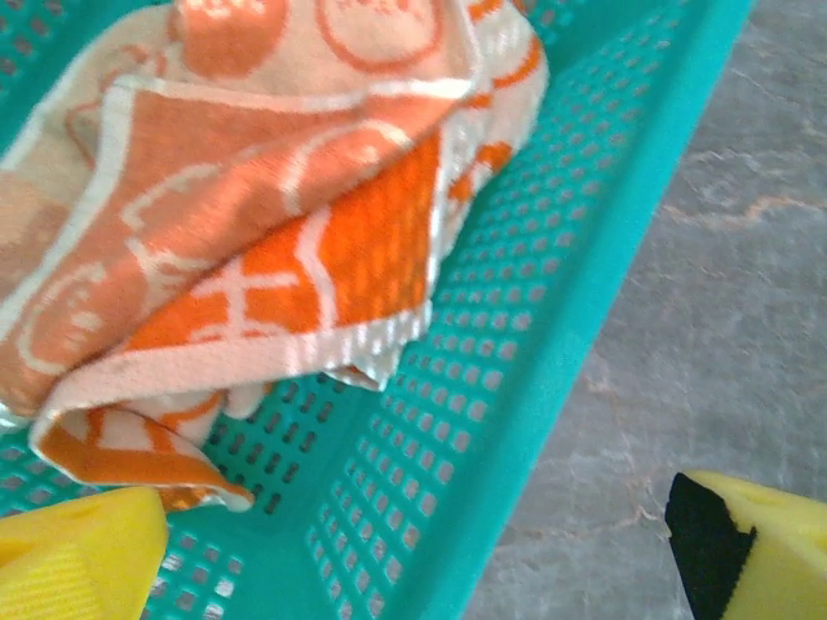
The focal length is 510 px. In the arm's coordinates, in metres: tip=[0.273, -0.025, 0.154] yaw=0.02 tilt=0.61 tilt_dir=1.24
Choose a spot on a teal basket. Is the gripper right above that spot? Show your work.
Teal basket: pixel (389, 491)
Spot straight below the gripper: (345, 424)
Error right in the image: about 0.010 m
Error up in the image: about -0.018 m
Image right, in the arm's axes = (cos(yaw), sin(yaw)) = (cos(0.02), sin(0.02)) = (1.000, 0.020)
Image up, in the arm's axes = (-sin(yaw), cos(yaw)) = (-0.020, 1.000)
Move = error right * image right + error up * image up = 0.010 * (1.000, 0.020) + (-0.018) * (-0.020, 1.000) = (0.010, -0.018) m
Goal = tip + move = (0.273, -0.025) + (0.010, -0.018) = (0.283, -0.043) m
Length of the move = sqrt(0.010^2 + (-0.018)^2) = 0.021 m
Lined up (within 0.02 m)? 0.021 >= 0.02, so no
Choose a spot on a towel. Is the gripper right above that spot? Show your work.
Towel: pixel (239, 186)
Spot straight below the gripper: (345, 424)
Error right in the image: about -0.041 m
Error up in the image: about 0.085 m
Image right, in the arm's axes = (cos(yaw), sin(yaw)) = (cos(0.02), sin(0.02)) = (1.000, 0.020)
Image up, in the arm's axes = (-sin(yaw), cos(yaw)) = (-0.020, 1.000)
Move = error right * image right + error up * image up = -0.041 * (1.000, 0.020) + 0.085 * (-0.020, 1.000) = (-0.043, 0.084) m
Goal = tip + move = (0.273, -0.025) + (-0.043, 0.084) = (0.230, 0.059) m
Length of the move = sqrt((-0.043)^2 + 0.084^2) = 0.094 m
Lined up (within 0.02 m)? 0.094 >= 0.02, so no
